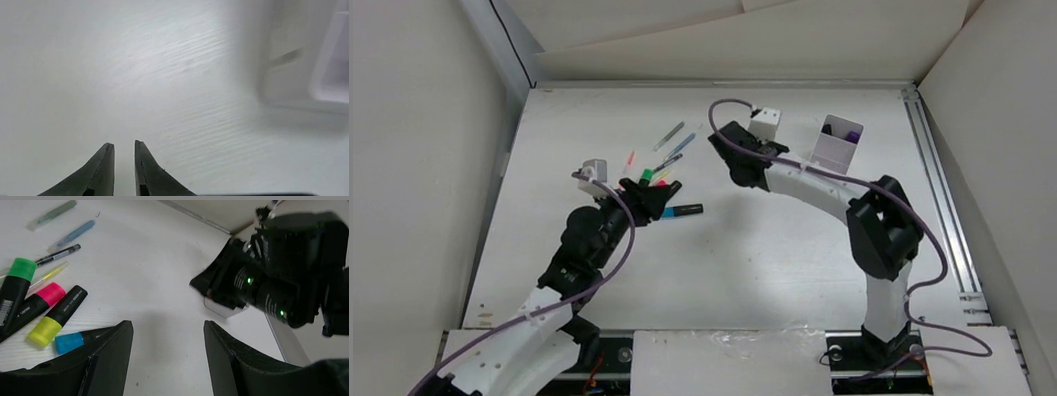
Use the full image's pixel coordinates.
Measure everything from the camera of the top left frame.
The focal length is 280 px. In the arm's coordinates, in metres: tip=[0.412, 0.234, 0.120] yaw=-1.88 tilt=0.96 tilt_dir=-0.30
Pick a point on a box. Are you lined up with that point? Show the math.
Box: at (320, 34)
Where the gripper would land if it went straight down: (128, 144)
Gap right in the image ≈ 0.132 m
Gap up in the image ≈ 0.074 m
Image right, in the arm's axes = (cos(yaw), sin(yaw)) = (cos(-1.88), sin(-1.88)) = (-0.304, -0.953)
Image up, in the arm's axes = (-sin(yaw), cos(yaw)) = (0.953, -0.304)
Move = gap right × image right + gap up × image up = 0.132 × (-0.304, -0.953) + 0.074 × (0.953, -0.304) = (0.030, -0.148) m
Target = tip + move = (0.412, 0.234) + (0.030, -0.148) = (0.442, 0.086) m
Length of the move = √(0.030² + (-0.148)²) = 0.151 m
Lined up (within 0.02 m)? 0.151 ≥ 0.02, so no
